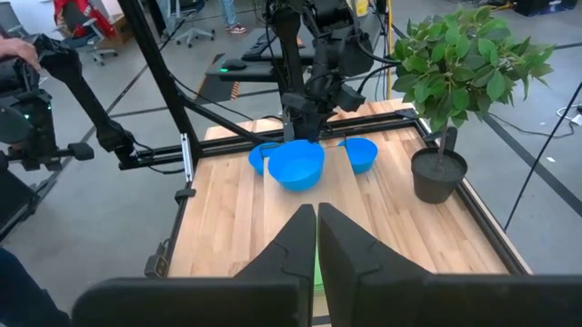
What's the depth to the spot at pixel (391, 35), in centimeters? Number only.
147.2
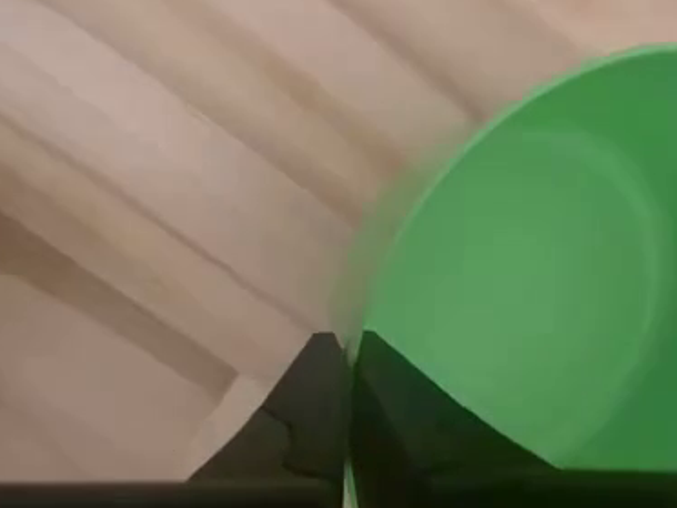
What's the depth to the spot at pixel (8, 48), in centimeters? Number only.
18.0
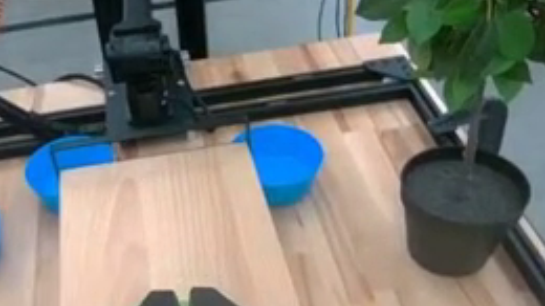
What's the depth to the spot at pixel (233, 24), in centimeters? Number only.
277.7
